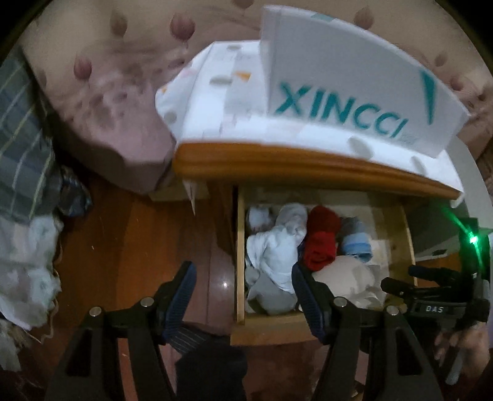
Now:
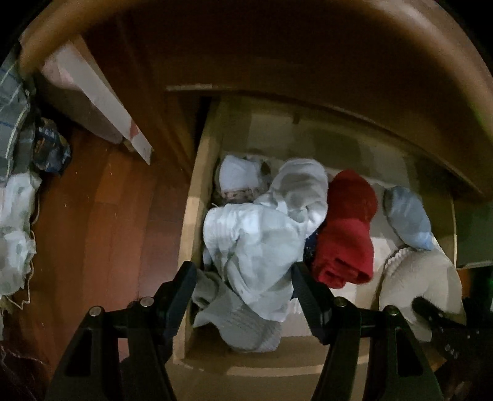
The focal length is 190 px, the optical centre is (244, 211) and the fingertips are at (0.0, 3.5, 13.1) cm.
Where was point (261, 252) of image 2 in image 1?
[278, 253]
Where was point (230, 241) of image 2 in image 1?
[262, 250]
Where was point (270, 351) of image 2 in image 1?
[290, 310]
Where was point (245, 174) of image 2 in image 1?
[262, 217]
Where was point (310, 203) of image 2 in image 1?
[297, 227]
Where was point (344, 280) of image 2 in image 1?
[322, 263]
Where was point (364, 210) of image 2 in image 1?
[327, 226]
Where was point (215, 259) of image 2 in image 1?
[253, 261]
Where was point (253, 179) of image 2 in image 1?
[266, 219]
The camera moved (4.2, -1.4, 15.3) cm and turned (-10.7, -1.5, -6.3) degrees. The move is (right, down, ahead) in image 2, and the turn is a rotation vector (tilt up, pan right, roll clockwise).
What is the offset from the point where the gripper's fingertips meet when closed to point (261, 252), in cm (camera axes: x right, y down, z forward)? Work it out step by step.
In image 1: (278, 253)
Lens distortion: small
Corrected for the turn = (278, 253) rotated by (10.7, 1.5, 6.3) degrees = (279, 221)
Parallax in y = 221 - 252 = -31 px
Pixels from centre = 221 - 211 = 10 px
Depth = (focal length * move down - pixels from centre * move ahead) / parallax = (190 * (-1.4) - 10 * 15.3) / (-31) = (-266 - 153) / (-31) = -419 / (-31) = 13.5 cm
Right of the camera = (x - centre x) * depth / focal length = (261 - 244) * 13.5 / 190 = 1.2 cm
Down from the camera = (y - centre y) * depth / focal length = (252 - 211) * 13.5 / 190 = 2.9 cm
From the fingertips = (right, down, depth) - fingertips = (1.2, 2.9, 13.5) - (0.0, 3.5, 13.1) = (1.2, -0.6, 0.4) cm
Would the fingertips close on that exact spot? maybe
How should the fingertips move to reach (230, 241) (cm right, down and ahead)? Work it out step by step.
In image 1: (262, 250)
Lens distortion: too large to triangulate
Depth by eye ~ 13.8 cm
Right of the camera = (x - centre x) * depth / focal length = (230 - 244) * 13.8 / 190 = -1.0 cm
Down from the camera = (y - centre y) * depth / focal length = (241 - 211) * 13.8 / 190 = 2.2 cm
From the fingertips = (right, down, depth) - fingertips = (-1.0, 2.2, 13.8) - (0.0, 3.5, 13.1) = (-1.0, -1.3, 0.7) cm
Would the fingertips close on that exact spot? maybe
